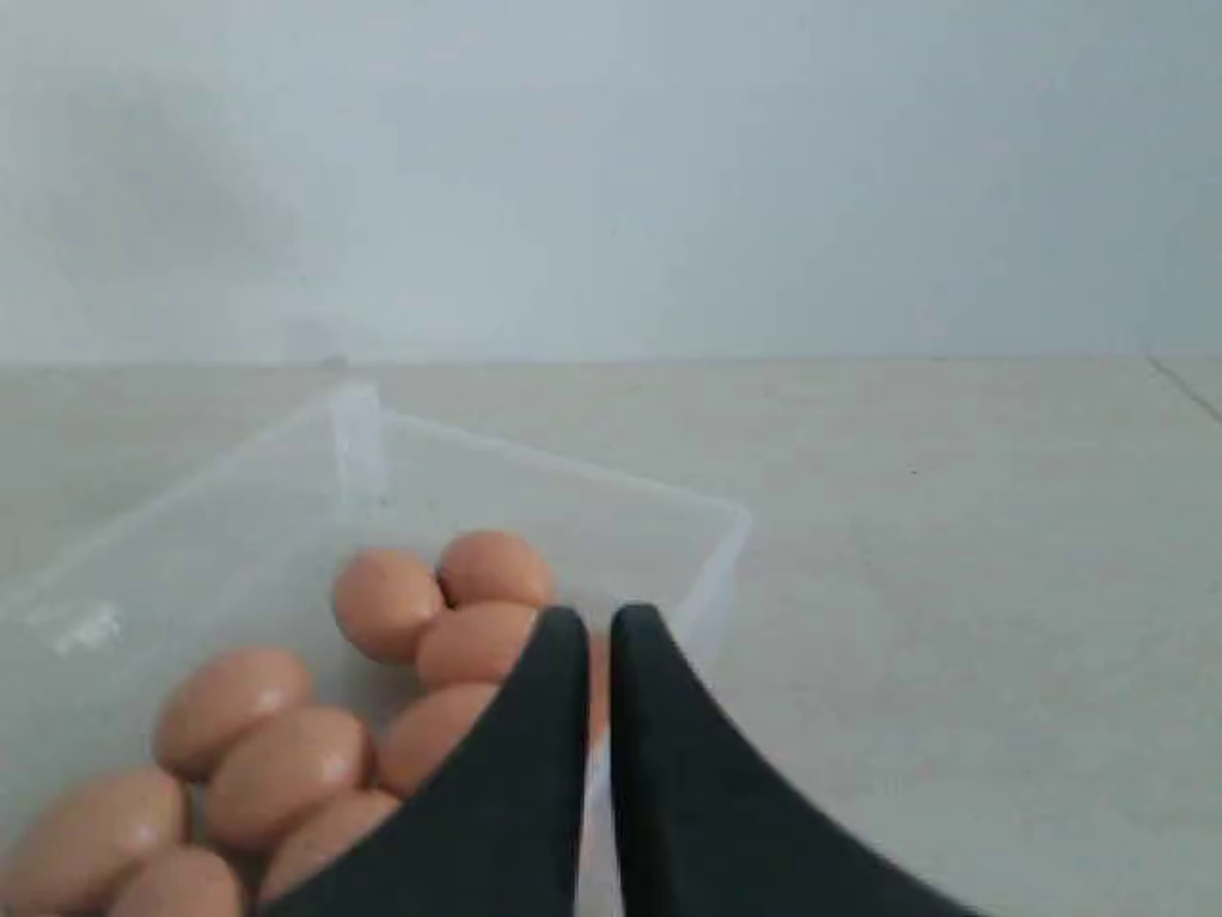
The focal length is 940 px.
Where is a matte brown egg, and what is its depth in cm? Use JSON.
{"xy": [485, 564], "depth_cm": 39.9}
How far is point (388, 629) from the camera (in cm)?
37.2
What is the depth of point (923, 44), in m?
0.599
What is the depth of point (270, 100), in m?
0.620
